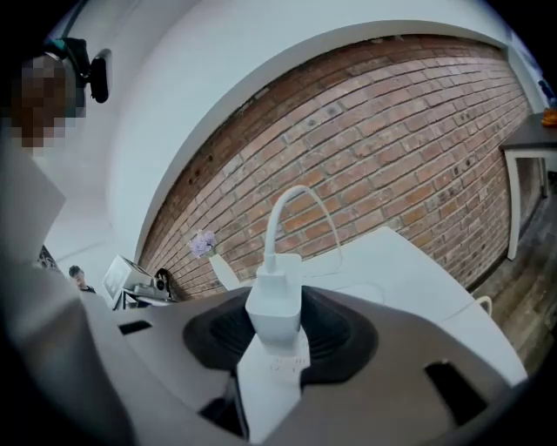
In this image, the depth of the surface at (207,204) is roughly 0.638 m.
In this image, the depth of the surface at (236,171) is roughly 0.541 m.
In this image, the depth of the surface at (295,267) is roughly 0.102 m.
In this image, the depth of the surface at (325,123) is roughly 0.395 m.
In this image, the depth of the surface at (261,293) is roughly 0.082 m.
